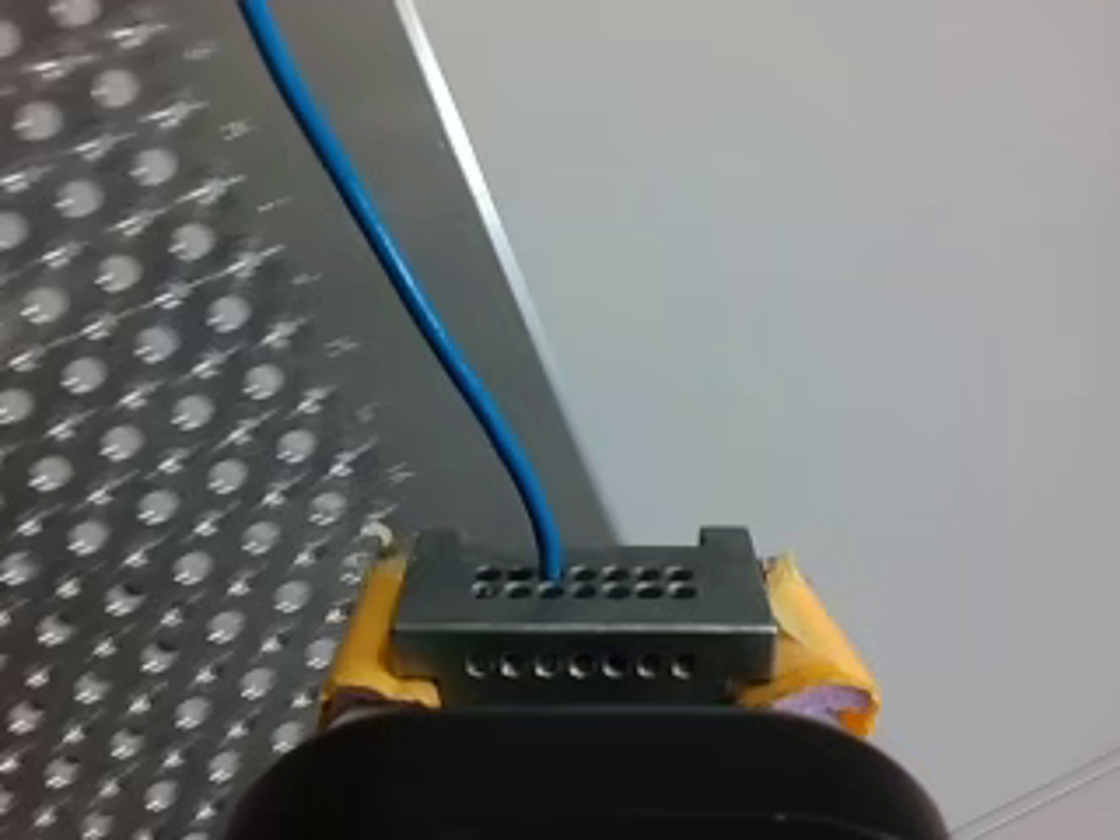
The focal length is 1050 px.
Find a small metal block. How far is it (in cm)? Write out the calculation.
Pixel: (649, 631)
Edge pixels: (396, 620), (767, 615)
Span in pixels = √((767 − 396)² + (620 − 615)²) = 371 px
Actual span ≈ 4.0 cm
Distance from the camera = focal length × actual span ÷ span in pixels = 1050 × 4.0 ÷ 371 = 11.3 cm
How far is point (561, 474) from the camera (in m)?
0.31
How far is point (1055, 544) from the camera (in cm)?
37.3
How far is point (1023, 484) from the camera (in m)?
0.36
